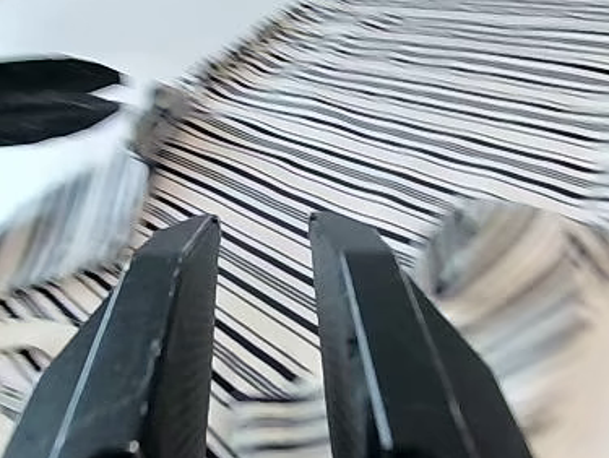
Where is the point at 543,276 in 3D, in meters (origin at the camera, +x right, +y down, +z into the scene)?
(0.088, 0.017, 0.192)

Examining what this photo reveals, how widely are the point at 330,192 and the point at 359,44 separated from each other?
166mm

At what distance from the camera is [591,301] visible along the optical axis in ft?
0.624

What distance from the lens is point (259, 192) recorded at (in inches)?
10.99

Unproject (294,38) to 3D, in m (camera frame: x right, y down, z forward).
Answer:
(-0.008, -0.164, 0.412)

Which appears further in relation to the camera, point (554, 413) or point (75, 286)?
point (75, 286)

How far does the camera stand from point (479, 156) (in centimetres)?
25.9

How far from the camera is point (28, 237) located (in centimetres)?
28.0

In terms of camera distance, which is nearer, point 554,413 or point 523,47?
point 554,413

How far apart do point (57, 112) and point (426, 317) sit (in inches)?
9.30

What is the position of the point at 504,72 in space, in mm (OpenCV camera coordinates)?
(121, -96, 304)

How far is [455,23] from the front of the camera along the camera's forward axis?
360mm

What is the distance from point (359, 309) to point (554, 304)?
14.4 cm

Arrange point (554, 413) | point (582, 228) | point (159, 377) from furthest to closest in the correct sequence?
1. point (582, 228)
2. point (554, 413)
3. point (159, 377)

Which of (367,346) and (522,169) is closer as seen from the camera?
(367,346)

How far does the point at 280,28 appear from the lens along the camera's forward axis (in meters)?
0.432

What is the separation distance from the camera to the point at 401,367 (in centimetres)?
6.2

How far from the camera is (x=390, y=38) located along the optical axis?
0.369m

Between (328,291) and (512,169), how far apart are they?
7.77 inches

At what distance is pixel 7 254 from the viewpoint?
0.274 meters

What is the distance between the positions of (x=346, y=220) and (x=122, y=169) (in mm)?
250

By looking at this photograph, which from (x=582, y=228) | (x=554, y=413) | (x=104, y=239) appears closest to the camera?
(x=554, y=413)

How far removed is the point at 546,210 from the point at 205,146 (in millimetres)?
204
